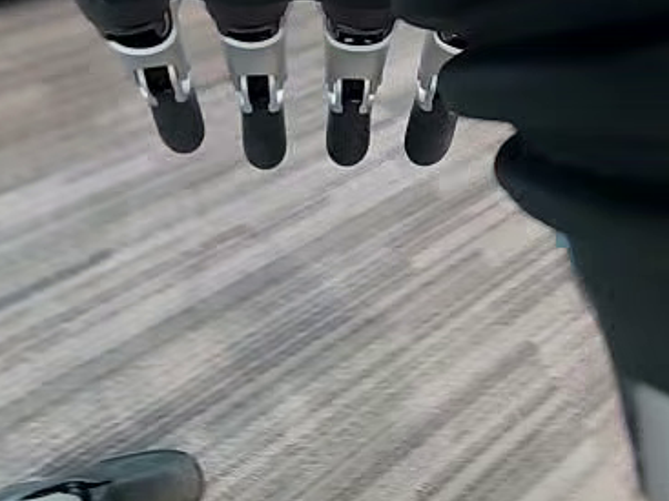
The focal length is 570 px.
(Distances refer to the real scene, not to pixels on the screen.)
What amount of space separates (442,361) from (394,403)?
0.075 m

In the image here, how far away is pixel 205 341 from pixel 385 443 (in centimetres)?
21.7

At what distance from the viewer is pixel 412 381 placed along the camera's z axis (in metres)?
0.626

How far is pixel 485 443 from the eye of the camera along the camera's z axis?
0.628 meters

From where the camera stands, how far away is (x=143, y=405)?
1.811 ft

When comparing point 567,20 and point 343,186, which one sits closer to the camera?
point 567,20

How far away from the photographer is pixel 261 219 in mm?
637

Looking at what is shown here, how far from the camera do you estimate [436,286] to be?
67.2 centimetres

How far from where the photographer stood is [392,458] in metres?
0.596

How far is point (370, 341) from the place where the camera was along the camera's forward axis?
0.627m

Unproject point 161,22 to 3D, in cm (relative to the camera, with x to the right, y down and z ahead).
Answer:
(-3.6, -4.8, 12.0)

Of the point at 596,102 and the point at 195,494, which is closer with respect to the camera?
the point at 596,102

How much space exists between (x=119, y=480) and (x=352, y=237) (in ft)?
1.121

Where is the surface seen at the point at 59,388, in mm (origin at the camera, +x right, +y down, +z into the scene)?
(-258, 130, 538)

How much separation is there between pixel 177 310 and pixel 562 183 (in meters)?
0.557

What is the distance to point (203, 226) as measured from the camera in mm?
618

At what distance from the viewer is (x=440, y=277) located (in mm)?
678

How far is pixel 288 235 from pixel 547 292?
1.101 ft

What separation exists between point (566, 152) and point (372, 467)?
0.577 m

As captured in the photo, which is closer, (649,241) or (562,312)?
(649,241)

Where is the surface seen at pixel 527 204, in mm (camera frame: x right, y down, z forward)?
(24, -6, 70)
